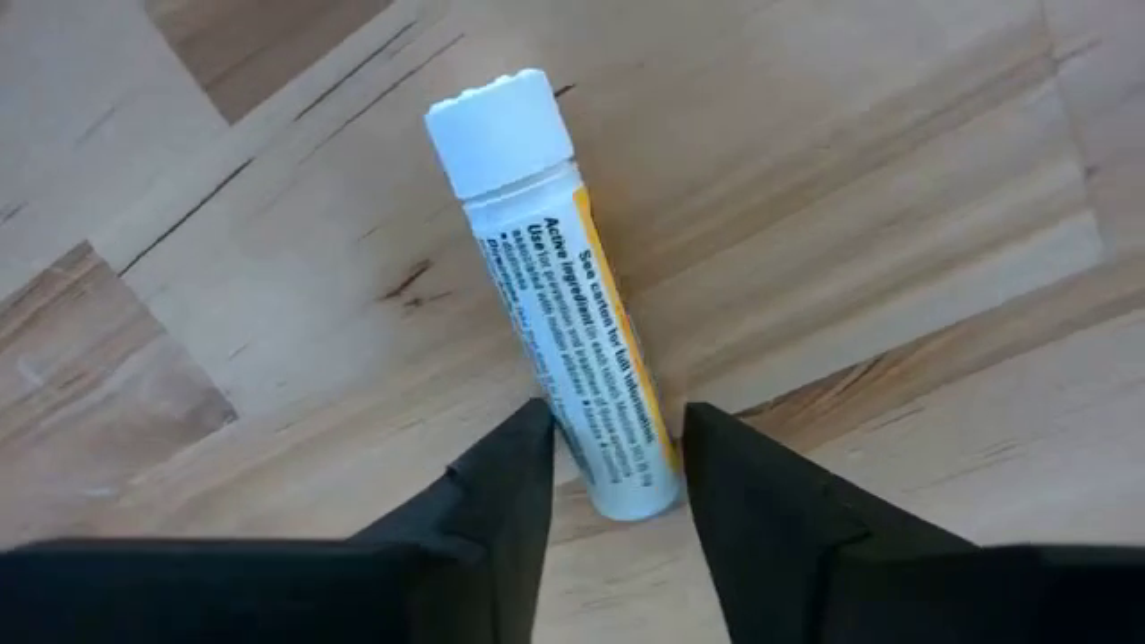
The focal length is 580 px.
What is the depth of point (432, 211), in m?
0.102
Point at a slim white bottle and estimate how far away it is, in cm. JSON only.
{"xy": [498, 133], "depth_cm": 7.9}
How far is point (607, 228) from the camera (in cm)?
10.0
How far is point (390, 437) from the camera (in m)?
0.123
